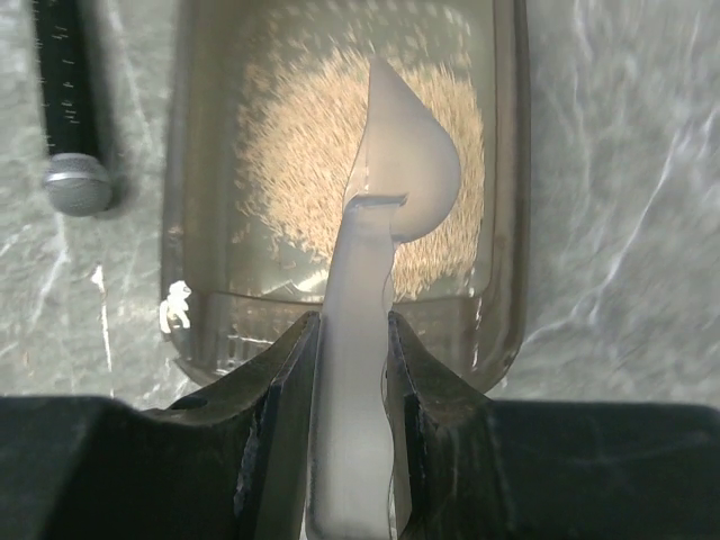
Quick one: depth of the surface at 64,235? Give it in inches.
15.8
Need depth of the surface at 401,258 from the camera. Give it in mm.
364
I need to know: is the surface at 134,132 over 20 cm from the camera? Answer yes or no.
Yes.
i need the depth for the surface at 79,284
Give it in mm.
397
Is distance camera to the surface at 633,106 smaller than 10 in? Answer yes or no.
No.
